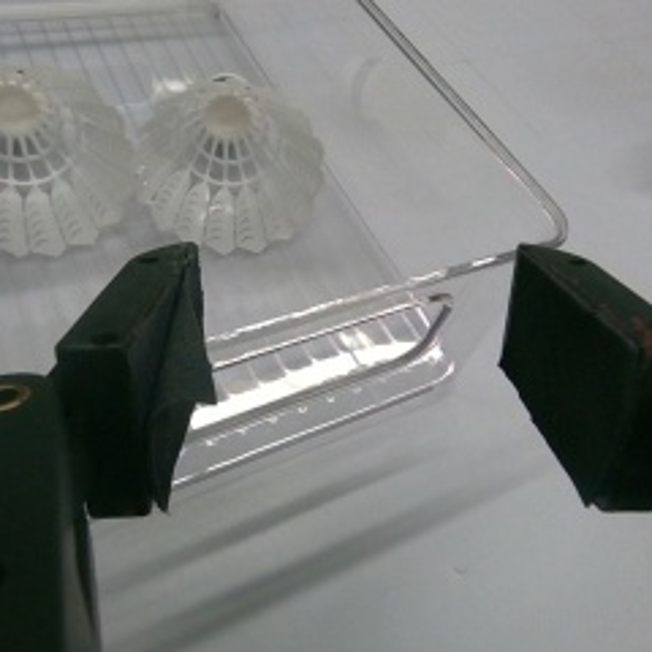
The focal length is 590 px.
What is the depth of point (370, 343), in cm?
21.3
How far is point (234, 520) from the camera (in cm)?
17.0
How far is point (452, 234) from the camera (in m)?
0.26
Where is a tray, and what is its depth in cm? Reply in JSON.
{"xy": [349, 313], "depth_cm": 13.2}
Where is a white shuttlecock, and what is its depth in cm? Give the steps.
Position in the image: (20, 145)
Endpoints: (20, 66), (20, 256)
Size in the image = 256 - 66 = 190 px
True size ≈ 7.1 cm
Distance = focal length * true size / size in the image = 590 * 7.1 / 190 = 22.0 cm
